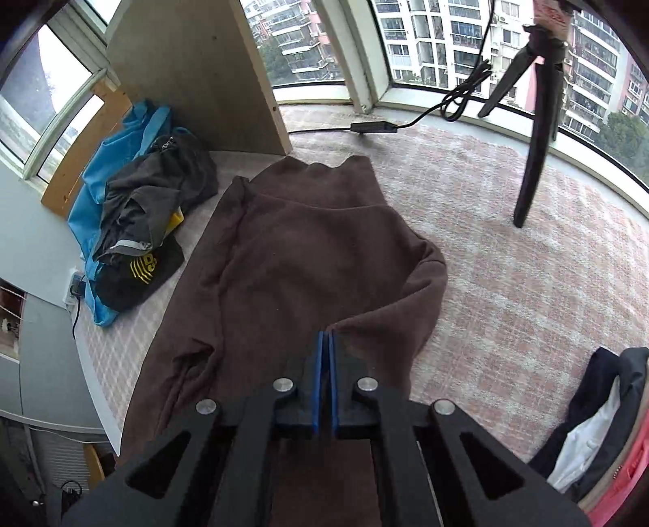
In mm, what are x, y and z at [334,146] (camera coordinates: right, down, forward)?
(11, -156, 286)

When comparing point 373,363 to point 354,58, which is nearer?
point 373,363

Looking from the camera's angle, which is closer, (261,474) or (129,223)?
(261,474)

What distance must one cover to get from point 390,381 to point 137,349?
13.83 inches

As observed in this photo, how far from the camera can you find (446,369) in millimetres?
172

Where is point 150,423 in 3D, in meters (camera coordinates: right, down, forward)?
(-0.214, 0.188, 0.206)

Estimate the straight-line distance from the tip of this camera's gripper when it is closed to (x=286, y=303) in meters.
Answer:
0.096

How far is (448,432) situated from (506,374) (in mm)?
158

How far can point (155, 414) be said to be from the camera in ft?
0.687

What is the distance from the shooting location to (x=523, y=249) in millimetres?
177

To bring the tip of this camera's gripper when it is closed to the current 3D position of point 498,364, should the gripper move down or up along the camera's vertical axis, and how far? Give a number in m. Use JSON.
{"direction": "down", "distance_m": 0.041}

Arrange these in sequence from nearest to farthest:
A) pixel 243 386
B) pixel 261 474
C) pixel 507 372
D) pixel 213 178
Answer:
pixel 261 474, pixel 507 372, pixel 243 386, pixel 213 178

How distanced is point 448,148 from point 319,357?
0.264 meters

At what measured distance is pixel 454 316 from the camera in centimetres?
18.4

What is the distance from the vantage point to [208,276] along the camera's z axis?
0.248 meters

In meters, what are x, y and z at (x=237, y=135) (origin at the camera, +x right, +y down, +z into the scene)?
(-0.137, -0.211, 0.329)

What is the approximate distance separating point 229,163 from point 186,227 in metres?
0.121

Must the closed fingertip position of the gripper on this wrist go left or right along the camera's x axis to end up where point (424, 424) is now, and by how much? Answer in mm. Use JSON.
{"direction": "right", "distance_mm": 30}

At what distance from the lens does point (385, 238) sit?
208 mm

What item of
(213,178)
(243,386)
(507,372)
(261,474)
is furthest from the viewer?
(213,178)

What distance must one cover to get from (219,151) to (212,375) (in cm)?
36.7

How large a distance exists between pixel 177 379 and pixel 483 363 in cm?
30.0

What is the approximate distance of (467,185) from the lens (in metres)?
0.215

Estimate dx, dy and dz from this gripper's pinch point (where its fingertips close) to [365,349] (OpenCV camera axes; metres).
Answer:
(0.028, 0.021, 0.045)

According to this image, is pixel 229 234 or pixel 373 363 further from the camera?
pixel 229 234

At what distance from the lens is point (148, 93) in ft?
1.073

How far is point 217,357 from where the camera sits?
22.0cm
